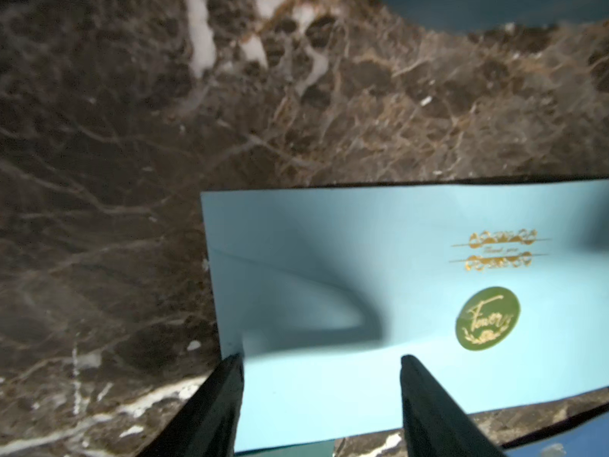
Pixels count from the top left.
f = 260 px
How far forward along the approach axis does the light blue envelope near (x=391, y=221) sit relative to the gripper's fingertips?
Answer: It's 1.8cm.
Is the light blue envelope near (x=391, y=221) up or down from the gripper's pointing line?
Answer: Shift up.
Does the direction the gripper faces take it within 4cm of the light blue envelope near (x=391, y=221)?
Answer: no
